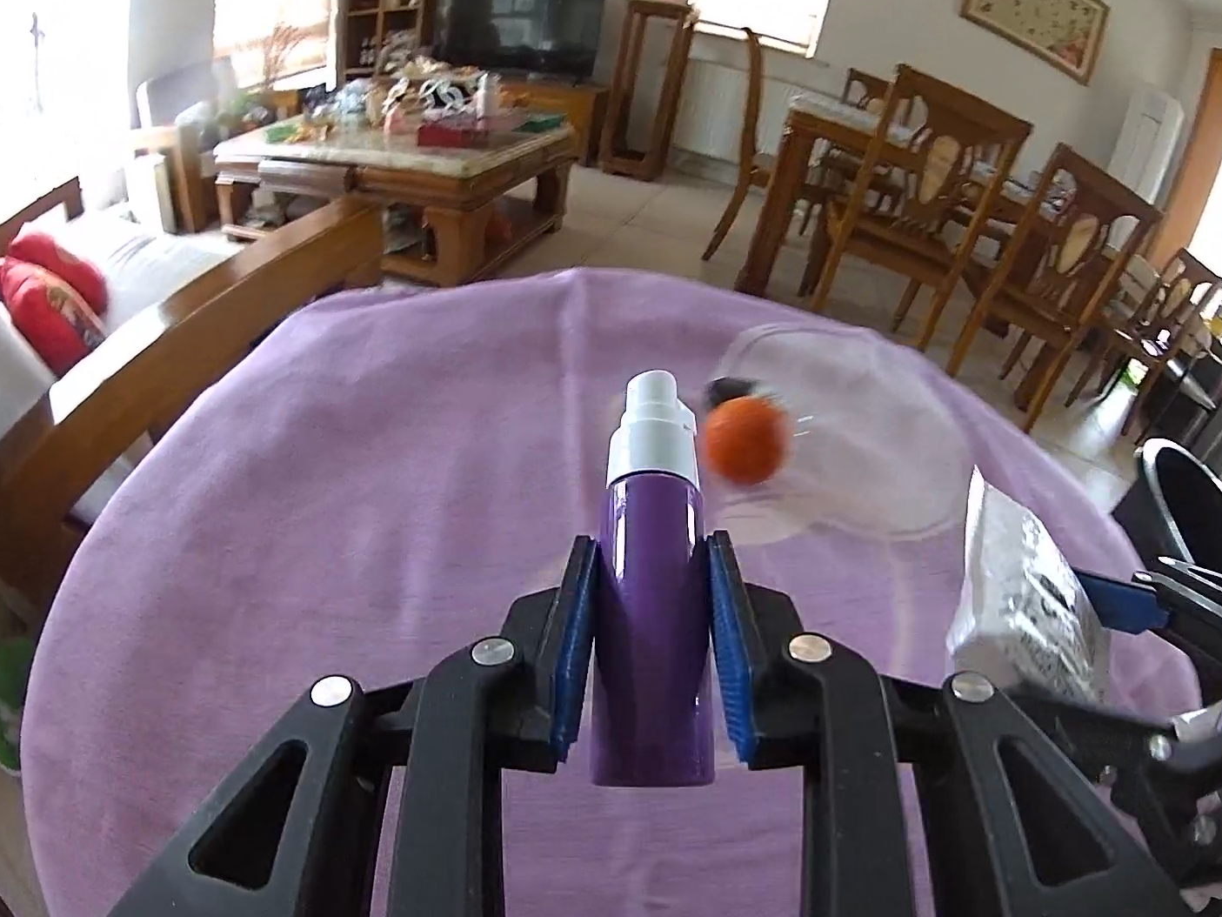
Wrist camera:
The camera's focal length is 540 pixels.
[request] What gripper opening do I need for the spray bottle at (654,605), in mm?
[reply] 22 mm
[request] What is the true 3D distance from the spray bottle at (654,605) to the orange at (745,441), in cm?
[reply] 13 cm
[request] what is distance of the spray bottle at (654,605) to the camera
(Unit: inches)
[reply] 4 in
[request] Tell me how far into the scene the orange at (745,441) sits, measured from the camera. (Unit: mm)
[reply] 228 mm
